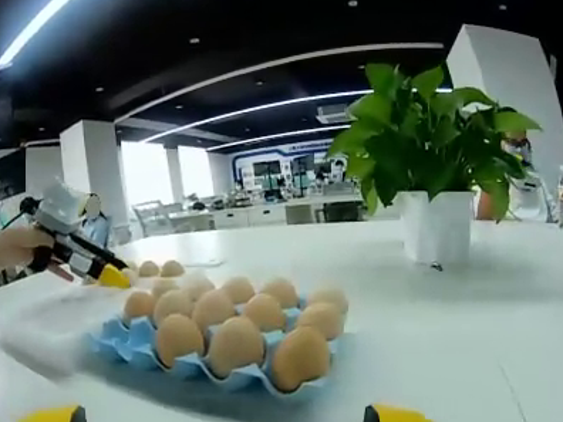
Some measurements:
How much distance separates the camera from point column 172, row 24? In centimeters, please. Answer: 234.3
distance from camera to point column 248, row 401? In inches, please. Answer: 7.2
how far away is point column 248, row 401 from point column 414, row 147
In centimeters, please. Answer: 41.7
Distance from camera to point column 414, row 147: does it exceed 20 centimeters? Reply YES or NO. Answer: YES
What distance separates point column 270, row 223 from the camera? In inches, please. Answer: 115.2
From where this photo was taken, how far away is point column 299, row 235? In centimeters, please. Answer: 90.9
